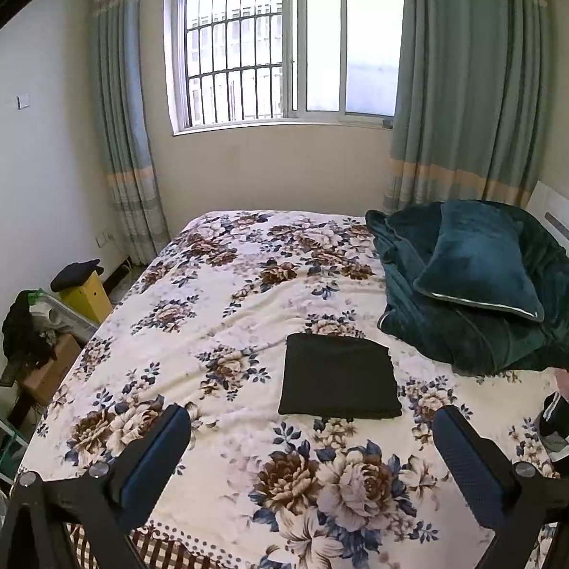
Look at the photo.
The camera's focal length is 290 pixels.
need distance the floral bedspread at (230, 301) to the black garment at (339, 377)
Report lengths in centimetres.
46.3
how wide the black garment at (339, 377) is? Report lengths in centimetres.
30.4
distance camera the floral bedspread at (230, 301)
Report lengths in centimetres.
97.4
